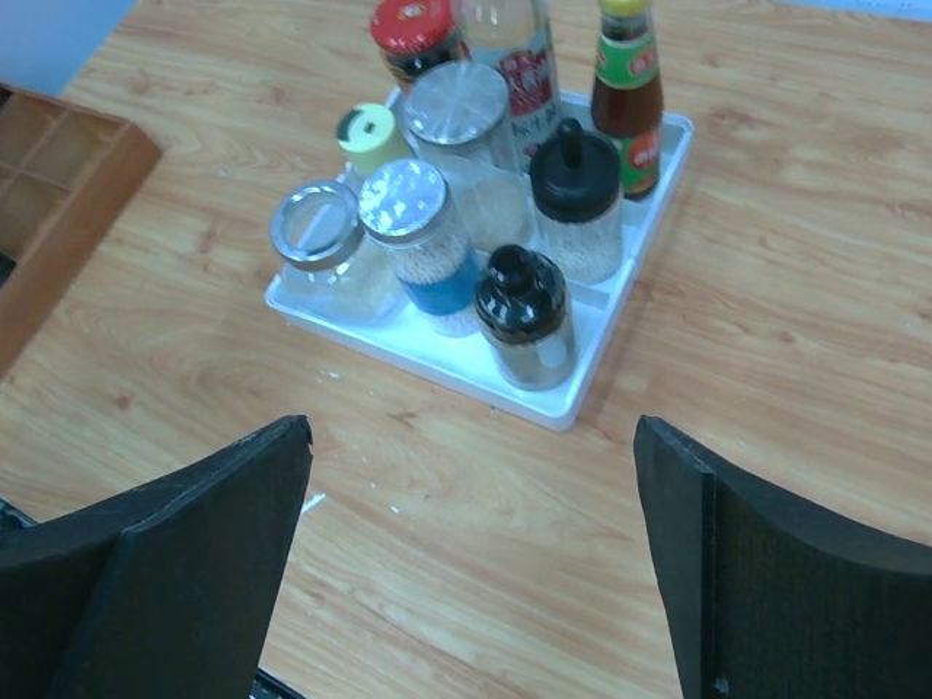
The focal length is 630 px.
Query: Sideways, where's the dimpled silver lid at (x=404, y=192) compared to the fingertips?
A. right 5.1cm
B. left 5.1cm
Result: B
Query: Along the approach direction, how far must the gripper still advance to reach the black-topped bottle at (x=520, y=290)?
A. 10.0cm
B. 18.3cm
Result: B
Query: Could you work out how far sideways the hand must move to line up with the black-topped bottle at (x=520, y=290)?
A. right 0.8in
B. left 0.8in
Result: A
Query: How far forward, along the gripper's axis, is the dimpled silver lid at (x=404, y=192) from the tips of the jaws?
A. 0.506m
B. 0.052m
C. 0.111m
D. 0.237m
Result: D
